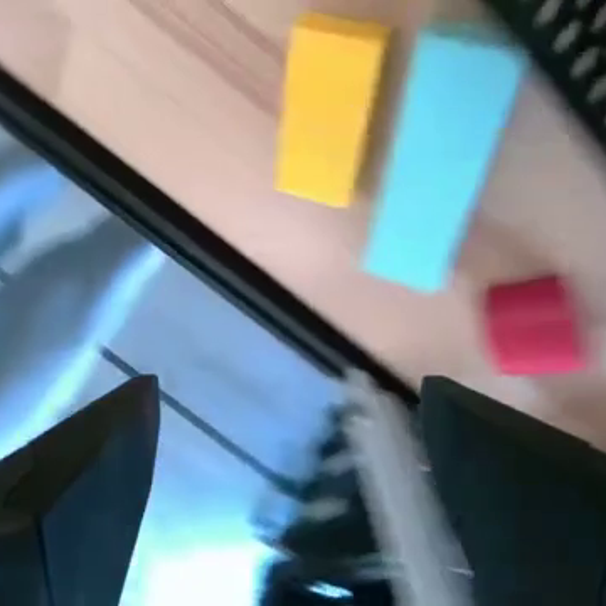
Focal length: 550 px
**Question:** From the camera's spot, on which side of the mint block at pixel (x=438, y=160) should I tell someone to look for the yellow block at pixel (x=334, y=110), right or left?
**Answer:** left

**Question:** With a gradient filter shading the upper part of the frame, which of the yellow block at pixel (x=334, y=110) or the red block at pixel (x=534, y=324) receives heavier shading?
**Answer:** the yellow block

**Question:** If x-coordinates increased from the right edge toward the left edge, would the yellow block at pixel (x=334, y=110) have a higher x-coordinate than the mint block at pixel (x=438, y=160)?
**Answer:** yes

**Question:** Which way should a virtual pan shift the view, right or left, so that the red block at pixel (x=534, y=324) drifts toward the centre?
**Answer:** right

**Question:** If detections are sorted by top-left-origin y in ascending order, which comes first, the red block at pixel (x=534, y=324) or the yellow block at pixel (x=334, y=110)?
**Answer:** the yellow block

